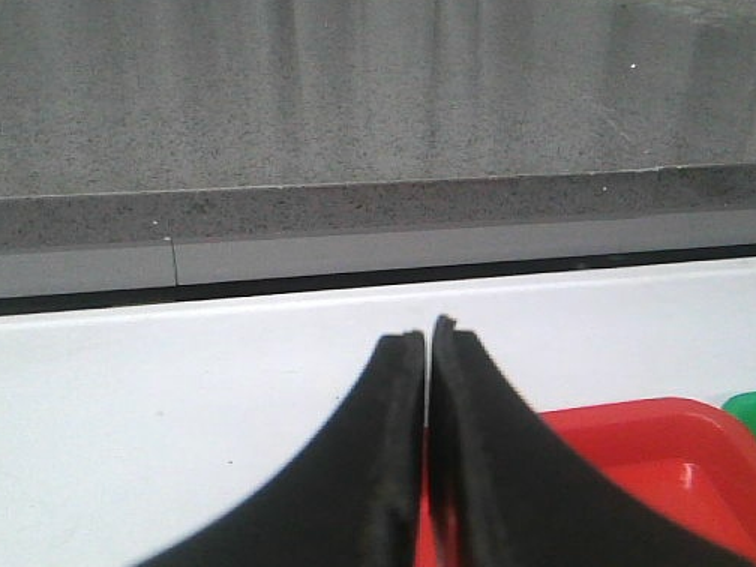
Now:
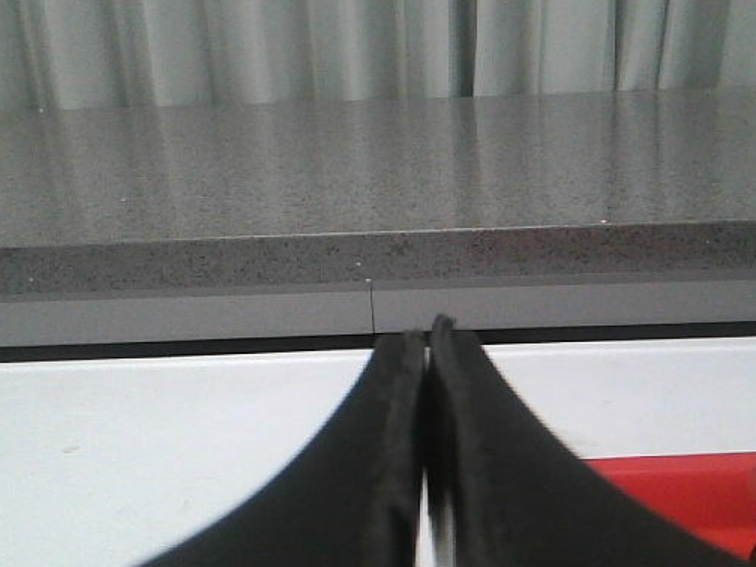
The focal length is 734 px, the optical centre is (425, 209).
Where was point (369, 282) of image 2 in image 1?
[169, 240]
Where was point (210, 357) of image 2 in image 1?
out of view
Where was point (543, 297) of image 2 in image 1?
[352, 246]
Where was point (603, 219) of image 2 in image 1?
[411, 172]
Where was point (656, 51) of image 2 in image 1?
out of view
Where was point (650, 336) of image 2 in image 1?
[452, 276]
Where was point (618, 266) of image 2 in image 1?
[423, 218]
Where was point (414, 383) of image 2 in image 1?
on the gripper
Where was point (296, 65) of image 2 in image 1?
out of view
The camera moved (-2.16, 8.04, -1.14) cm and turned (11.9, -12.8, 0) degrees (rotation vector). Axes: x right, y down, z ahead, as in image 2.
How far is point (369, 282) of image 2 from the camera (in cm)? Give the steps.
Match in image 1: (169, 240)
Lens distortion: small
With the camera's turn undone = (169, 240) rotated by (-11.9, 12.8, 0) degrees = (338, 391)
Shift in y = 391 - 282 = 109 px
Pixels from centre = 391 - 209 = 182 px
Depth = (focal length * move down - pixels from centre * move ahead) / shift = (734 * 8.04 - 182 * (-1.14)) / 109 = (5901.36 - (-207.48)) / 109 = 6108.84 / 109 = 56.0 cm
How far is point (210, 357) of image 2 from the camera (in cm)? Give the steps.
Match in image 1: out of view, so can't triangulate
Depth by eye ~ 58.0 cm
